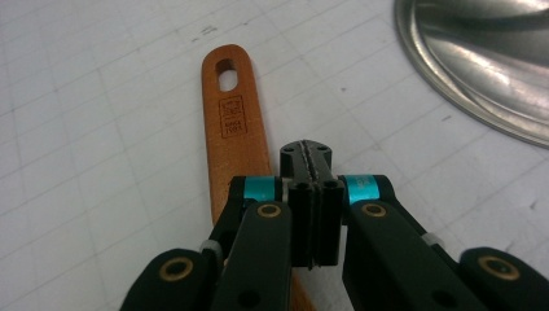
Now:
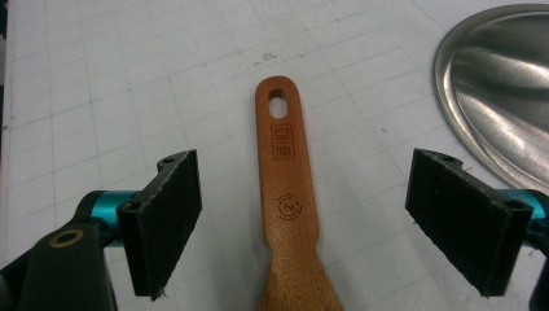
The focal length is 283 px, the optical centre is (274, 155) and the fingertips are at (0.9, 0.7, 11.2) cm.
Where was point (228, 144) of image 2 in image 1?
[167, 132]
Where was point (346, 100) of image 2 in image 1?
[298, 63]
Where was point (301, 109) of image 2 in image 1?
[253, 77]
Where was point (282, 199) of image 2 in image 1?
[232, 181]
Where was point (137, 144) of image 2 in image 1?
[65, 149]
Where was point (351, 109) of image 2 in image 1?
[304, 72]
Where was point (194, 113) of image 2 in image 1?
[128, 104]
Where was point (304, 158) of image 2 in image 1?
[258, 132]
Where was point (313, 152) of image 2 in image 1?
[270, 124]
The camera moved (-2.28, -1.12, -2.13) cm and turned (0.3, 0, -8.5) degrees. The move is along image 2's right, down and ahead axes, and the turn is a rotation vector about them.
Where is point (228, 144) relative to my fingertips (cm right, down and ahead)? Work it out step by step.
Same point in image 1: (167, 132)
Lens distortion: small
Corrected for the turn = (167, 132) rotated by (-0.3, 0, 8.5) degrees = (172, 118)
Shift in x = 172 − 228 = -56 px
Pixels from centre = 172 − 274 = -102 px
Depth = (focal length × move right − pixels from centre × move ahead) / shift = (283 × (-2.28) − (-102) × (-2.13)) / (-56) = (-645.24 − 217.26) / (-56) = -862.5 / (-56) = 15.4 cm
Right of the camera = (x − centre x) × depth / focal length = (228 − 274) × 15.4 / 283 = -2.5 cm
Down from the camera = (y − centre y) × depth / focal length = (144 − 155) × 15.4 / 283 = -0.6 cm
From the fingertips = (right, down, depth) − fingertips = (-2.5, -0.6, 15.4) − (0.9, 0.7, 11.2) = (-3.4, -1.3, 4.2) cm
If I closed now, would that point be between the fingertips? no
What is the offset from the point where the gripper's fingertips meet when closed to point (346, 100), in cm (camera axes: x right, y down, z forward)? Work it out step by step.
Same point in image 1: (298, 63)
Lens distortion: small
Corrected for the turn = (298, 63) rotated by (-0.3, 0, 8.5) degrees = (311, 69)
Shift in x = 311 − 346 = -35 px
Pixels from centre = 311 − 274 = 37 px
Depth = (focal length × move right − pixels from centre × move ahead) / shift = (283 × (-2.28) − 37 × (-2.13)) / (-35) = (-645.24 − (-78.81)) / (-35) = -566.43 / (-35) = 16.2 cm
Right of the camera = (x − centre x) × depth / focal length = (346 − 274) × 16.2 / 283 = 4.1 cm
Down from the camera = (y − centre y) × depth / focal length = (100 − 155) × 16.2 / 283 = -3.1 cm
From the fingertips = (right, down, depth) − fingertips = (4.1, -3.1, 16.2) − (0.9, 0.7, 11.2) = (3.2, -3.8, 5.0) cm
If I closed now, would that point be between the fingertips? no
